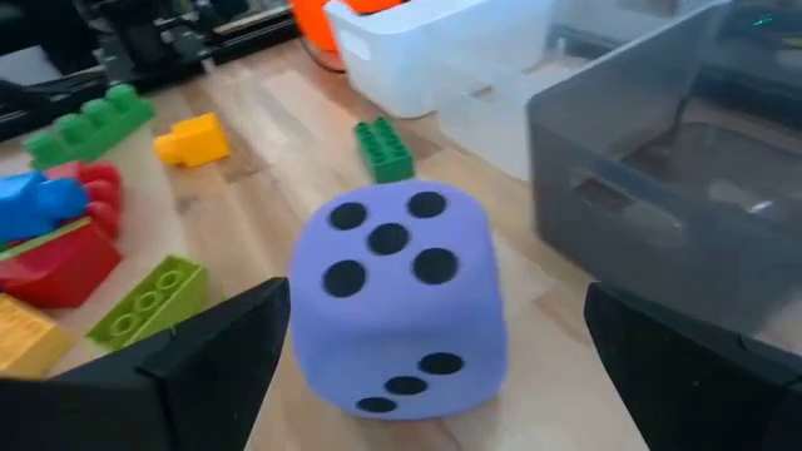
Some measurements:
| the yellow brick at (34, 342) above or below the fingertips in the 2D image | below |
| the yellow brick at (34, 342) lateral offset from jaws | left: 21.4 cm |
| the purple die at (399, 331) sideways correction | left: 1.1 cm |
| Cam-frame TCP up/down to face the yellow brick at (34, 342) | down |
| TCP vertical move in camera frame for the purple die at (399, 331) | down |
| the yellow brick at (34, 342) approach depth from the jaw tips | 9.1 cm |
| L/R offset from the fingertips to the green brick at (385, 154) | left: 2.3 cm |
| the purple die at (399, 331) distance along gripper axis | 1.5 cm |
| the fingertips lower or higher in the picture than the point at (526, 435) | higher |
